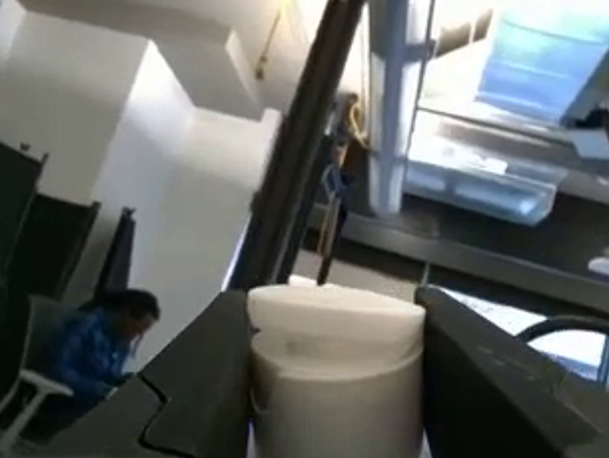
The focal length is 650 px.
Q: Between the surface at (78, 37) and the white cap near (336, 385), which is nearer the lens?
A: the white cap near (336, 385)
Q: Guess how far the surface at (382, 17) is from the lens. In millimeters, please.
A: 2041 mm or so.
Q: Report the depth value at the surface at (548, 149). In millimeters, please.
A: That's 3492 mm.
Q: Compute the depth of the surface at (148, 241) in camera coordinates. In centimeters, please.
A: Its depth is about 460.5 cm.
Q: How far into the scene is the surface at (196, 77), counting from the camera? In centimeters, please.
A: It's 453.0 cm away.
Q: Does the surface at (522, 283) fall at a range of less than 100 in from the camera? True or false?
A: false
